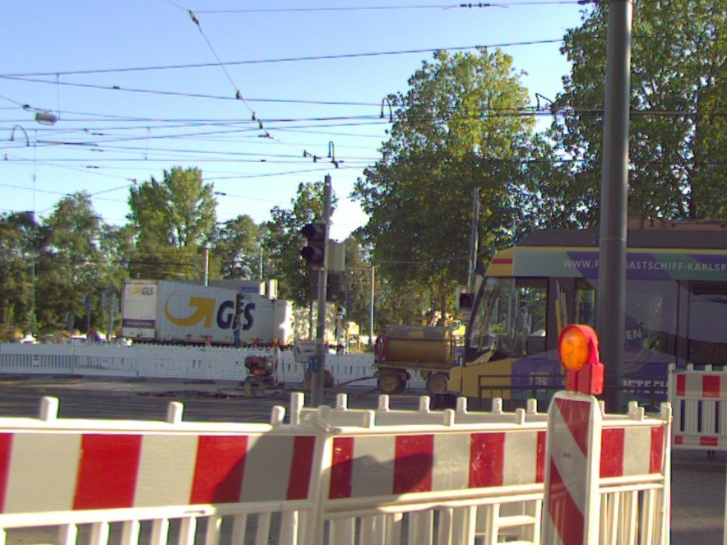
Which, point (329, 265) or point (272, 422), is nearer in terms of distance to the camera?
point (329, 265)

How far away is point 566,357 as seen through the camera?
12.2 m

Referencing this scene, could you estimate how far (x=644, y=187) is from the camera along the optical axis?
30.4m

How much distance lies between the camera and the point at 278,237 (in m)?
38.3

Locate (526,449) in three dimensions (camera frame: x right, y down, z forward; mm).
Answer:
(800, 830, 3852)

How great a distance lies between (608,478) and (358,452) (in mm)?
1467

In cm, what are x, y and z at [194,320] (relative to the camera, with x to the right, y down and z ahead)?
(-874, 253, 4432)

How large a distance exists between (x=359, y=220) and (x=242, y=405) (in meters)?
33.8

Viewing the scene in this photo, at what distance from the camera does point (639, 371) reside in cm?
1203

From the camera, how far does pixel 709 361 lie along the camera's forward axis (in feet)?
38.5

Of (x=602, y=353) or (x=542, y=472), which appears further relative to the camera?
(x=602, y=353)

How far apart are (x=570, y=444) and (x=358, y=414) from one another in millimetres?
12401

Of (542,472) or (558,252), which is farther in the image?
(558,252)

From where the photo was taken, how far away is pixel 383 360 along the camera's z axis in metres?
22.4

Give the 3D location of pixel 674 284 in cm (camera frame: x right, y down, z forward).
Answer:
(565, 18, 1413)

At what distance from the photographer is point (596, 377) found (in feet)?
32.7

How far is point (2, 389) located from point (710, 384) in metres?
17.0

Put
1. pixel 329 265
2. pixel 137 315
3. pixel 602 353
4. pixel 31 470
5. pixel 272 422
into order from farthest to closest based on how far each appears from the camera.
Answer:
pixel 137 315 > pixel 272 422 > pixel 329 265 > pixel 602 353 > pixel 31 470

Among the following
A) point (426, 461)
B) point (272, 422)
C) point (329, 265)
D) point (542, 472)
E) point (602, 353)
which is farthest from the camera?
point (272, 422)

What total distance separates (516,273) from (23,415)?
850 cm

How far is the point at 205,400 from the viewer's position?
18340 millimetres

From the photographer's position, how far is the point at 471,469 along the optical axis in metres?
3.72

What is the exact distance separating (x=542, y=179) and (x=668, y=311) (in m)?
22.5
